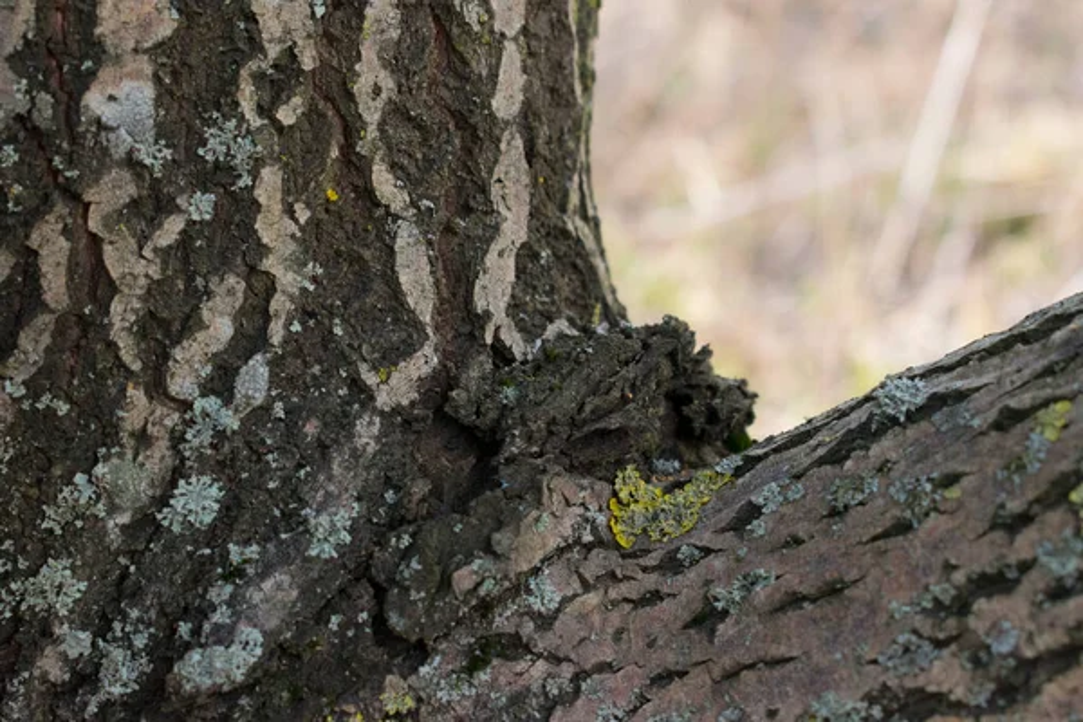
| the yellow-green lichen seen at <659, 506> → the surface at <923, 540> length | 11.9cm. |
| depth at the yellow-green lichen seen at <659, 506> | 59.9cm. |
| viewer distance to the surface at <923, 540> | 51.9cm. |
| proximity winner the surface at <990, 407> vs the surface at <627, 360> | The surface at <990, 407>. |
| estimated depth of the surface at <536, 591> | 57.3cm. |
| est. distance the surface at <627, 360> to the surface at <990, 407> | 16.2cm. |
